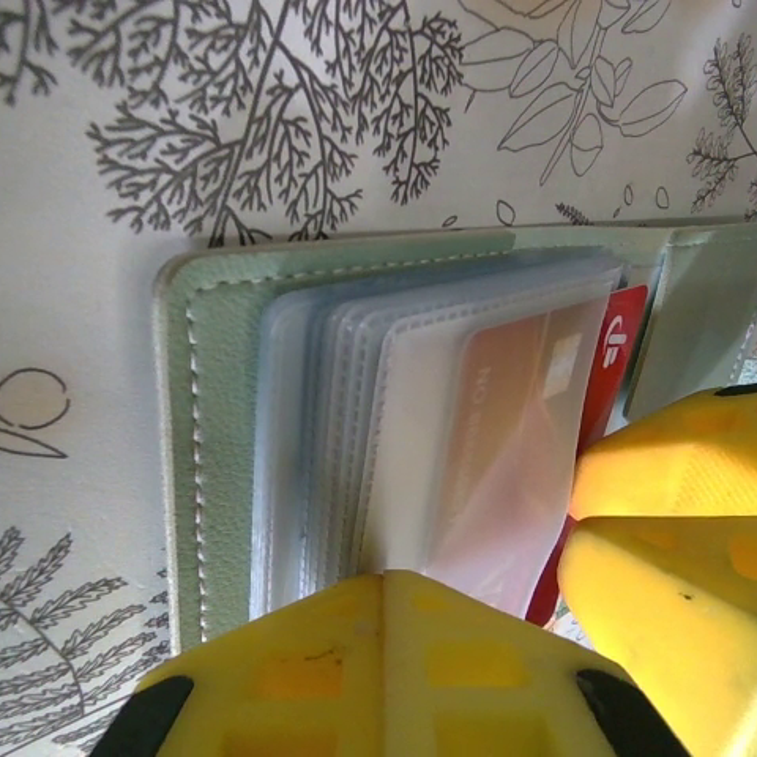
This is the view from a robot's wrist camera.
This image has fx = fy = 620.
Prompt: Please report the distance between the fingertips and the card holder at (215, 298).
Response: About 5.3 centimetres.

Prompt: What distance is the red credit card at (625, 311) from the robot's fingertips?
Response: About 6.7 centimetres.

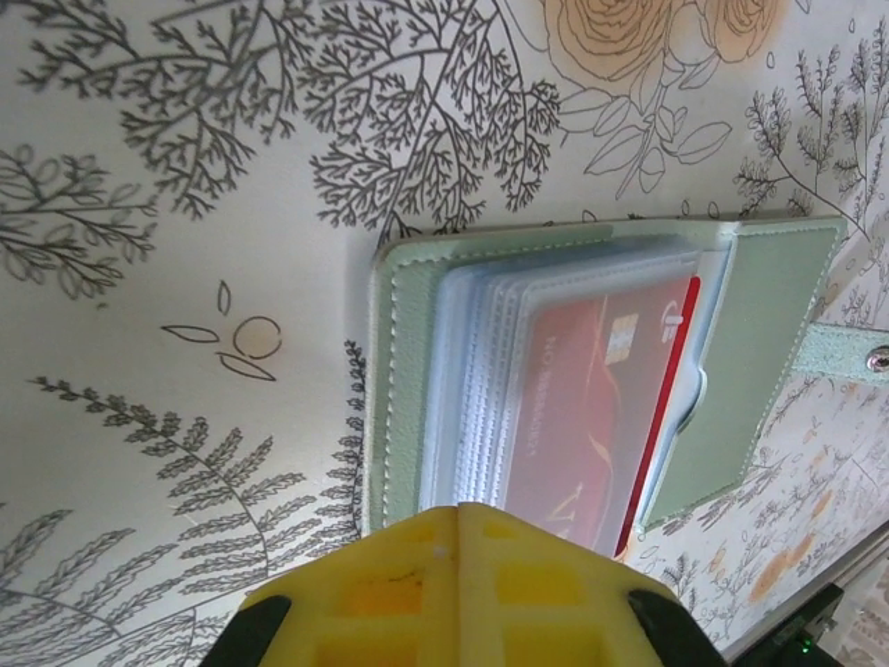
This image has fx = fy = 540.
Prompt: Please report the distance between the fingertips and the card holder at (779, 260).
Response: About 13.1 centimetres.

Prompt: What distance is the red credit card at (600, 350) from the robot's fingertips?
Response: About 4.6 centimetres.

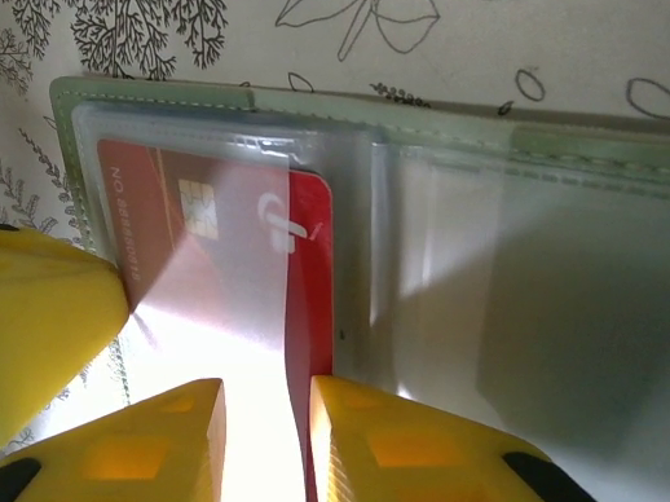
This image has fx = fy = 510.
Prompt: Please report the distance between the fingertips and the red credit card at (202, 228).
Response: About 3.8 centimetres.

